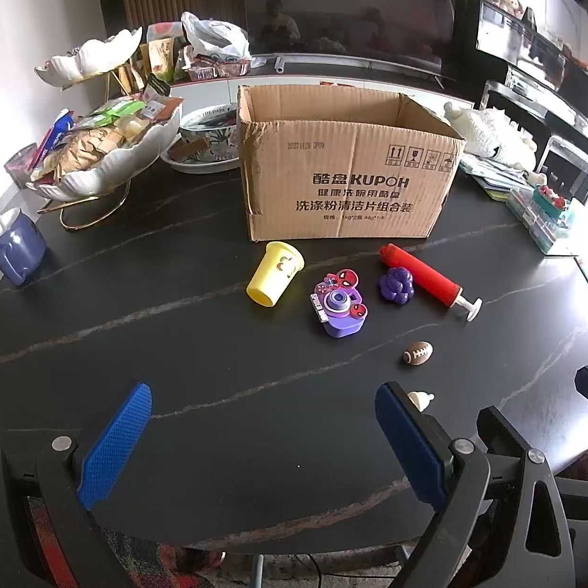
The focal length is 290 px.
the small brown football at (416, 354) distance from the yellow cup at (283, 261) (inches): 6.0
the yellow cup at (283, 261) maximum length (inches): 2.5
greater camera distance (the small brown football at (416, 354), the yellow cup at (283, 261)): yellow cup
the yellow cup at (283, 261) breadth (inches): 1.3
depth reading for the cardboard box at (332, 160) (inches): 9.6
